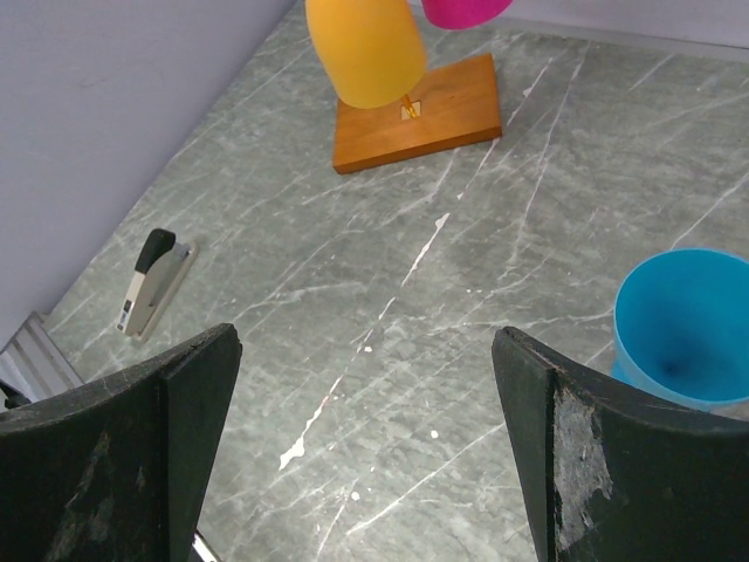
Operator: I'm aiming for the blue cup: left or right from here? Tell me briefly.
Robot: Right for the blue cup.
Operator: Depth of the blue cup from the viewer? Tell me briefly.
Robot: Roughly 29.5 centimetres.
